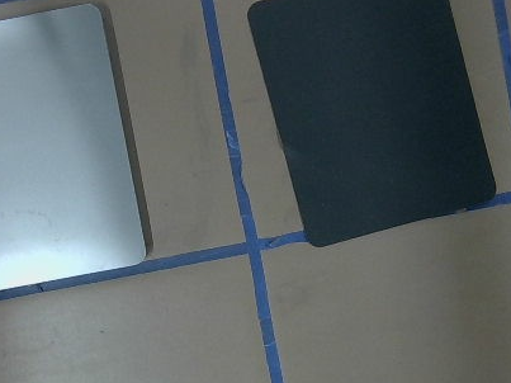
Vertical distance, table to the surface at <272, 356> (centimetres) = 0.0
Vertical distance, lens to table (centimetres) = 49.0
